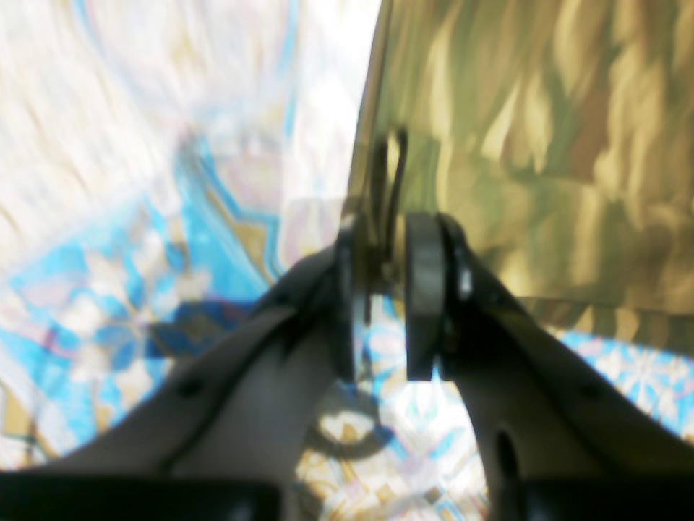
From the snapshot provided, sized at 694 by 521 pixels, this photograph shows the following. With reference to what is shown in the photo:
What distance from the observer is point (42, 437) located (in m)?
0.170

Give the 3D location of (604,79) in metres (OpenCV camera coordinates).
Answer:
(0.141, -0.100, 0.198)

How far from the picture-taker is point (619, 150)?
0.653 feet

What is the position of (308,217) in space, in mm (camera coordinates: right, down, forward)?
(-17, -19, 182)

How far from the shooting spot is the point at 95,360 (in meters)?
0.172

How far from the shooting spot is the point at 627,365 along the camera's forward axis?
0.635 feet

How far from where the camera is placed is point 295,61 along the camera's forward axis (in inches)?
7.24

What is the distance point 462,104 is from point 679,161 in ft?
0.441

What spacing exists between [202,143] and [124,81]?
39mm

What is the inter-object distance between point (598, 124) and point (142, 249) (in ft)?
0.764

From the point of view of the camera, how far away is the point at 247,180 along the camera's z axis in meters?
0.181

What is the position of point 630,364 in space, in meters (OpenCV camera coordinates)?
(0.154, 0.057, 0.194)

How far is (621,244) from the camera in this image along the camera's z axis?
192 mm

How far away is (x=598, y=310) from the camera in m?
0.193

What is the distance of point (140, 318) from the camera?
174 millimetres

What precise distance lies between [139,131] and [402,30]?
0.127 m

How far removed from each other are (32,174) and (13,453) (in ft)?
0.361

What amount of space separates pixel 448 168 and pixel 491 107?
0.044 meters
